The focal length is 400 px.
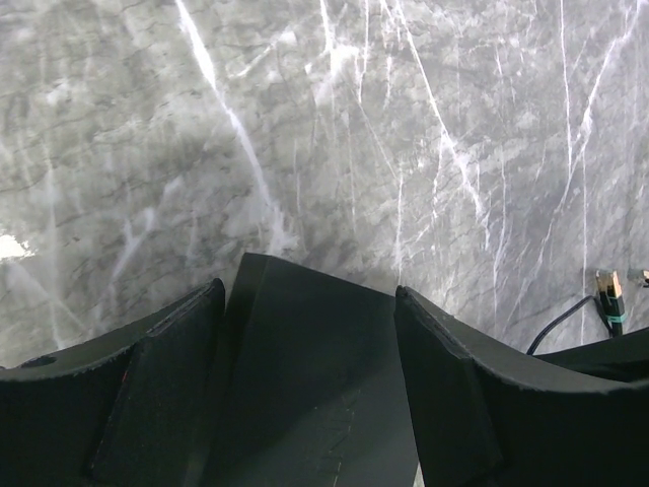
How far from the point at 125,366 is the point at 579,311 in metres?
0.316

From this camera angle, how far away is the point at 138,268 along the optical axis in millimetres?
139

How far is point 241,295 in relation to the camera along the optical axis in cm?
14.2

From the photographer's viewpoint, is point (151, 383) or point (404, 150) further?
point (404, 150)

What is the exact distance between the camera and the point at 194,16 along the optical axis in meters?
0.147

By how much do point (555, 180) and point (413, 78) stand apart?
140mm

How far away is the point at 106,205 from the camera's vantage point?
0.438 ft

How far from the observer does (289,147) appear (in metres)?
0.168

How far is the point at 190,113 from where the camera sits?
0.482 ft

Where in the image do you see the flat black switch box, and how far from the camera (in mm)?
(304, 386), 145 mm

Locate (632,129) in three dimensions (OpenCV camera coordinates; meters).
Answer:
(0.259, -0.098, 0.329)

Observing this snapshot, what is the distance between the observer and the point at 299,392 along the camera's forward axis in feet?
0.474

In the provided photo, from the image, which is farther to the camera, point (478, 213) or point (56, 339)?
point (478, 213)

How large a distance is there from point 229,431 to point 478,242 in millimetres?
170

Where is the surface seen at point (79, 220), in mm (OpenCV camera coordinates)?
(-80, -8, 130)

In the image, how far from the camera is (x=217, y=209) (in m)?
0.153

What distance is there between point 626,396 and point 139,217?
14.0cm

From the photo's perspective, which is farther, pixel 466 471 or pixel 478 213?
pixel 478 213
